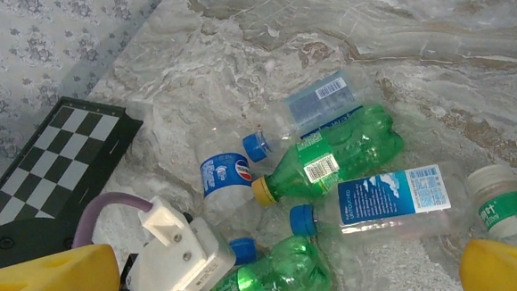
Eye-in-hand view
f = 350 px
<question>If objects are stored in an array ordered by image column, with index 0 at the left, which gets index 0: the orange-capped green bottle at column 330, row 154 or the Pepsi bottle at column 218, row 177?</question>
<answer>the Pepsi bottle</answer>
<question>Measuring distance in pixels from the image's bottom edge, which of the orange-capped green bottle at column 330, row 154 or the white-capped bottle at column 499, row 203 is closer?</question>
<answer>the white-capped bottle</answer>
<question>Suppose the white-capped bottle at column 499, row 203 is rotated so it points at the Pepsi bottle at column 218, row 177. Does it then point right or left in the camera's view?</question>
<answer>left</answer>
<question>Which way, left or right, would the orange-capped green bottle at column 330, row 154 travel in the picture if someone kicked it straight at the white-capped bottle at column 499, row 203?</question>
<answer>right</answer>
